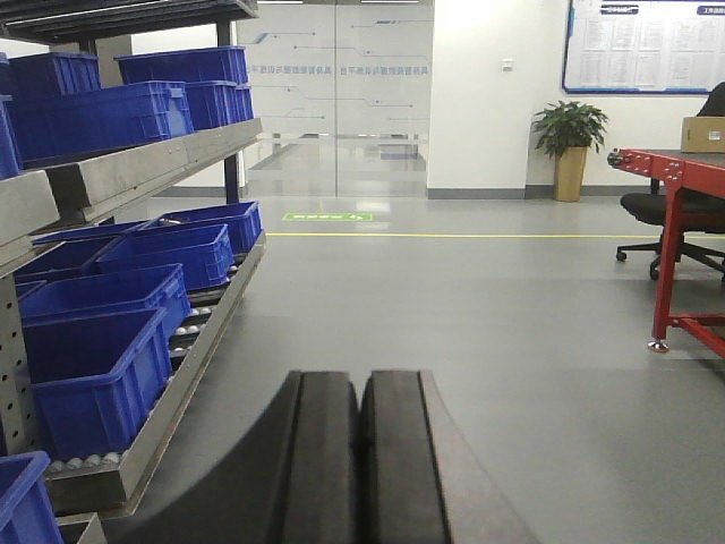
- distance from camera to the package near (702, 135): 237.8 centimeters
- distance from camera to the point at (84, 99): 139.6 centimeters
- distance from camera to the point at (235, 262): 228.1 centimeters
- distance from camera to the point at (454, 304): 276.9 centimeters
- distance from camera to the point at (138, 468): 106.2 centimeters
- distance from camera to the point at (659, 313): 227.0 centimeters
